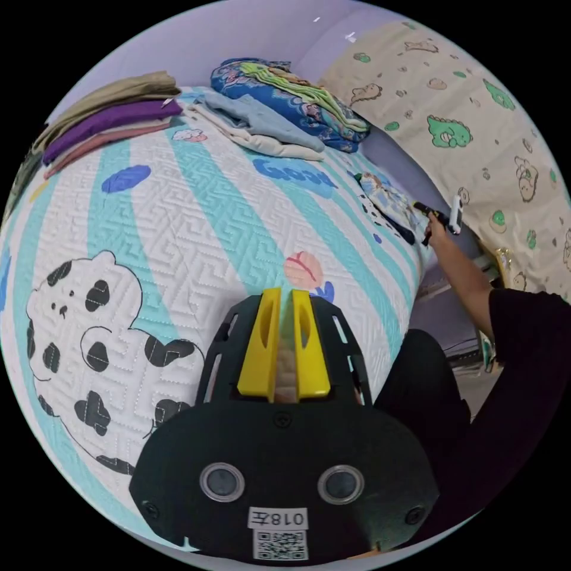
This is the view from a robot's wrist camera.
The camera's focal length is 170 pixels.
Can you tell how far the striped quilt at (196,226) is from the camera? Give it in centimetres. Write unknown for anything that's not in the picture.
22.2 cm from the camera.

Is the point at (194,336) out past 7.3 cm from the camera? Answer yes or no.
Yes

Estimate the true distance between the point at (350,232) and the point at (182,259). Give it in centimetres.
About 39.1 cm.

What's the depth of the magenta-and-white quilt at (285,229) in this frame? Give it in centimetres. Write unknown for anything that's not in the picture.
unknown

